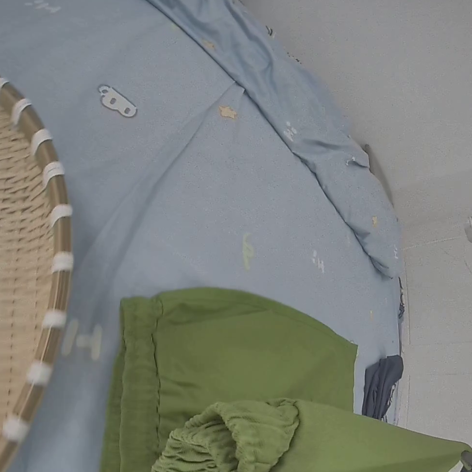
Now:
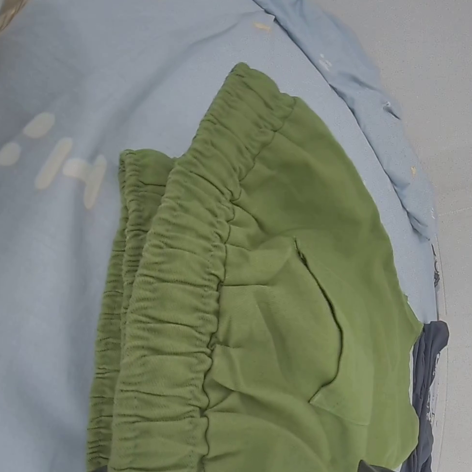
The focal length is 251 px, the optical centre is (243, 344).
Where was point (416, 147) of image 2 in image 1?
[393, 179]
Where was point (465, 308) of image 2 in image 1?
[428, 338]
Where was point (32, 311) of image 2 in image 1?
[72, 424]
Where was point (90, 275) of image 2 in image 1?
[99, 401]
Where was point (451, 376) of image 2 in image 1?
[412, 402]
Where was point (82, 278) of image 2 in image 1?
[95, 403]
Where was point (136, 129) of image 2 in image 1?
[115, 295]
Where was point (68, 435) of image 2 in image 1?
out of view
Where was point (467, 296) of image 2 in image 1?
[430, 327]
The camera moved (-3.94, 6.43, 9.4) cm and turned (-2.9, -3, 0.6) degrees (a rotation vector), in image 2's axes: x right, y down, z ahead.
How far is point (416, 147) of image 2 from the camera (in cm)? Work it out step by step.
In image 1: (393, 179)
Lens distortion: too large to triangulate
Depth by eye ≈ 109.5 cm
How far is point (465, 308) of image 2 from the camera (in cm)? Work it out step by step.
In image 1: (428, 338)
Lens distortion: too large to triangulate
Depth by eye ≈ 77.4 cm
